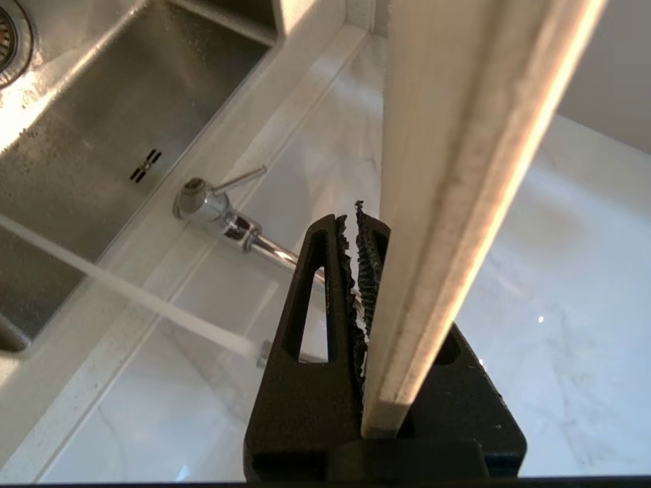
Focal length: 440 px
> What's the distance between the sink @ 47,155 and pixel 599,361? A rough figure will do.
~0.75 meters
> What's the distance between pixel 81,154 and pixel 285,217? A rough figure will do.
~0.27 meters
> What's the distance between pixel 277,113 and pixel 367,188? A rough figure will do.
~0.18 meters
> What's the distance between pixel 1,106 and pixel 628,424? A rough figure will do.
~0.86 meters
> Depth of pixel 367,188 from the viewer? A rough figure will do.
It's roughly 0.64 meters from the lens.
